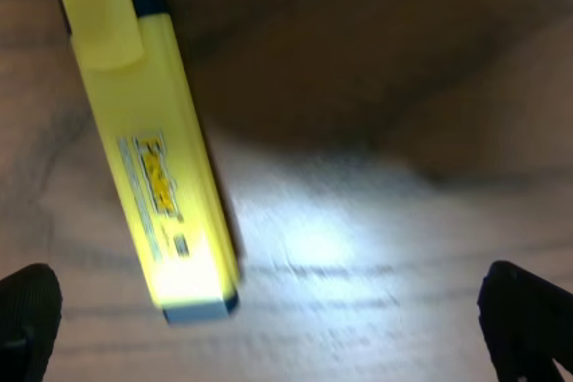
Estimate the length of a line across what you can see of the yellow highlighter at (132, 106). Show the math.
Real size ≈ 2.5 cm
Opposite edges: (95, 117), (188, 91)
Size in the image = √((188 − 95)² + (117 − 91)²) = 97 px
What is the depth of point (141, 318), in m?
0.138
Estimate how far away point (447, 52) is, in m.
0.110
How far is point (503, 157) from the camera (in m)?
0.116
